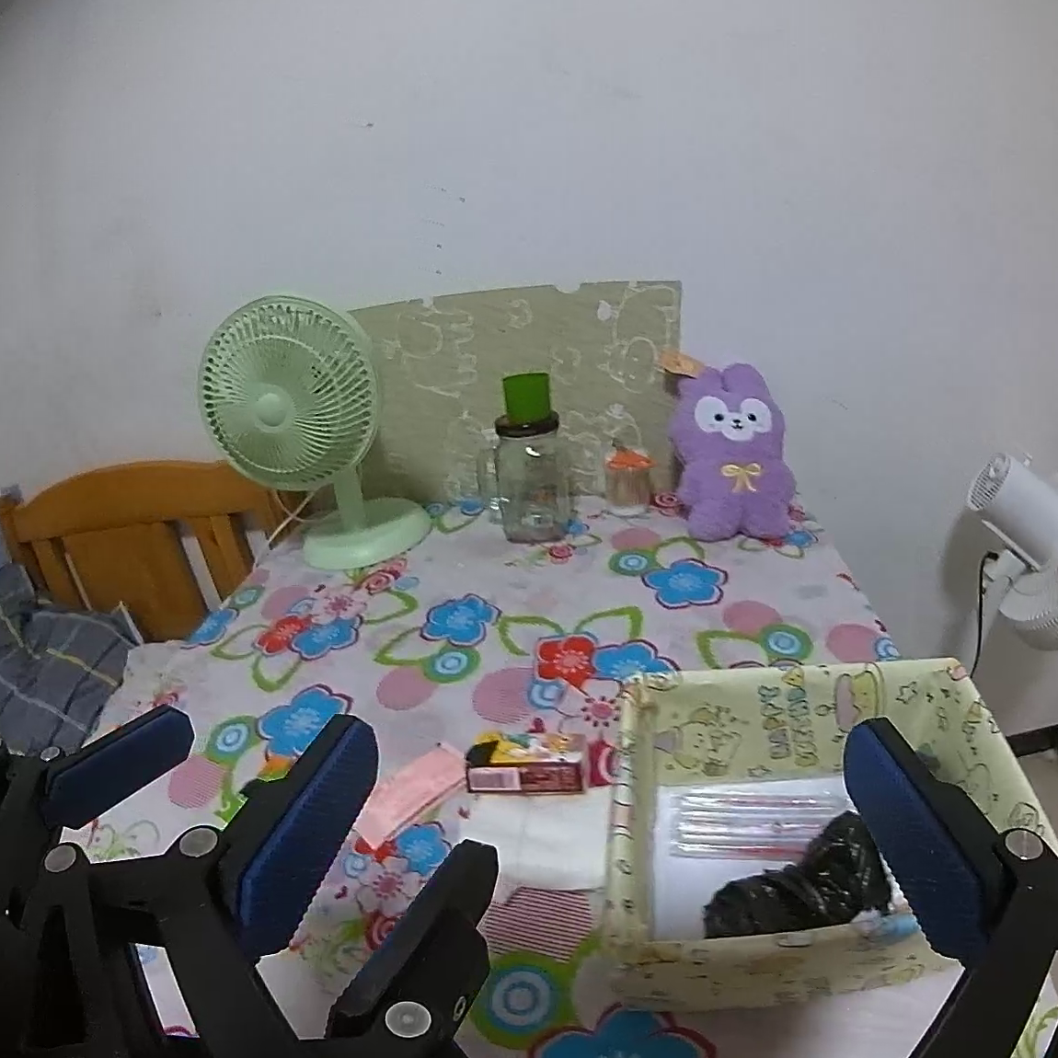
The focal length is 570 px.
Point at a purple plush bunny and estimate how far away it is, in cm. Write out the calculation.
Pixel: (731, 455)
Edge pixels: (680, 462), (784, 450)
Apparent size = √((784 - 680)² + (462 - 450)²) = 105 px
Physical size ≈ 12.3 cm
Depth = focal length × physical size / apparent size = 570 × 12.3 / 105 = 66.8 cm
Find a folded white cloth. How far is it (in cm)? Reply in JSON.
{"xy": [544, 842], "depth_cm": 27.8}
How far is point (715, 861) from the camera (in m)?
0.28
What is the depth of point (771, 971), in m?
0.17
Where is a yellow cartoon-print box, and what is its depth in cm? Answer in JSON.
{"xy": [807, 710], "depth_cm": 29.0}
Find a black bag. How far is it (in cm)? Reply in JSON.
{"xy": [799, 887], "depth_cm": 23.4}
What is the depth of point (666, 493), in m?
0.76
